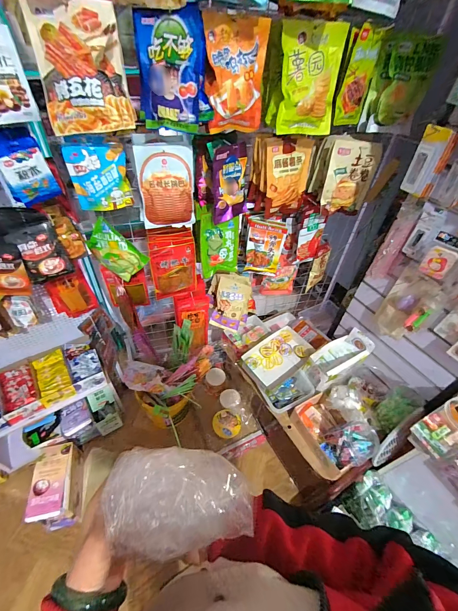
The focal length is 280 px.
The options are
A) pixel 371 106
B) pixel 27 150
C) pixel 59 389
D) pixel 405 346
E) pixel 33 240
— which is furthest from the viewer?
pixel 59 389

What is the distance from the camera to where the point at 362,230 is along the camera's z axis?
1289 millimetres

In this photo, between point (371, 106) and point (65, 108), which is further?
point (371, 106)

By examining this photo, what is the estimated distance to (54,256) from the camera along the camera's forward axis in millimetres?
810

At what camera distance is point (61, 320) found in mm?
1202

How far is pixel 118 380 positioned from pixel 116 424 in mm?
224

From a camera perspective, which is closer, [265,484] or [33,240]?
[33,240]

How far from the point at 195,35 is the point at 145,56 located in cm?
13.4

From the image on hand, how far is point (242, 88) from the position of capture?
0.716 m

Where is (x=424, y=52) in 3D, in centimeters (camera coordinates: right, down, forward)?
(52.5, -67.8, 75.6)

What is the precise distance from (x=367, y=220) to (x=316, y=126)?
23.22 inches

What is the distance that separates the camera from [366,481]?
3.181ft

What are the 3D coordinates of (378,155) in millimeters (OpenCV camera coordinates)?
(492, -493, 929)

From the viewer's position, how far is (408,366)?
1023mm

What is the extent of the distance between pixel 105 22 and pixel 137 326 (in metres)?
0.903

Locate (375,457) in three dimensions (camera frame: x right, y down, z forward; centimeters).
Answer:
(48.8, 50.7, 94.1)

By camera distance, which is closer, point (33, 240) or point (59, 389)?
point (33, 240)

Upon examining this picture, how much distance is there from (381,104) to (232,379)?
49.42 inches

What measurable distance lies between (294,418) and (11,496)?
117.2cm

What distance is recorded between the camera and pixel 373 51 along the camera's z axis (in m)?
0.775

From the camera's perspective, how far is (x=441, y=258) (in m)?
0.754

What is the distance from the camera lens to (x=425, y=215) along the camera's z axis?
30.96 inches

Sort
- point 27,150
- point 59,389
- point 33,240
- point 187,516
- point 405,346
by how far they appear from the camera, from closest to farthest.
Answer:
point 187,516 < point 27,150 < point 33,240 < point 405,346 < point 59,389
